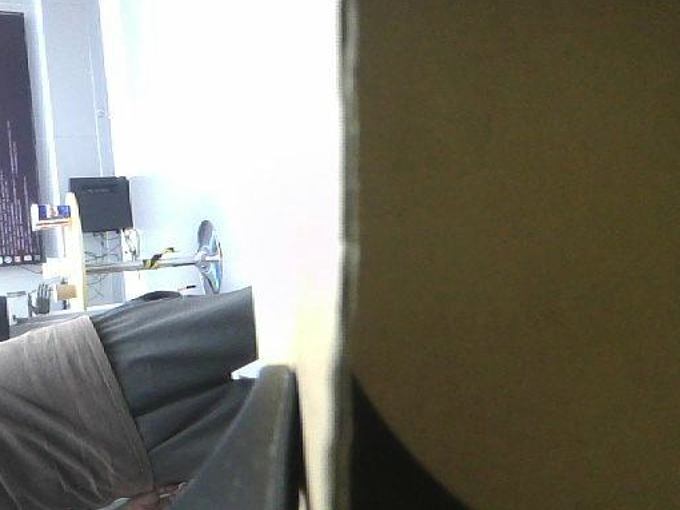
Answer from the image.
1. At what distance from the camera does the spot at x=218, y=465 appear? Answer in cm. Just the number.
8.3
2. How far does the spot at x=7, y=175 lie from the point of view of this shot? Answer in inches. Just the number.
134.6
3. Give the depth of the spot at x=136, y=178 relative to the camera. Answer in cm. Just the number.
372.4
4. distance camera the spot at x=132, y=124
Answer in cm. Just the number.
372.5
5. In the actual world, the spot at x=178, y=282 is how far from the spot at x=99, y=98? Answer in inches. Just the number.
49.2
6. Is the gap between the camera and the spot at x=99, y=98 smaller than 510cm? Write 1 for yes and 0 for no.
1
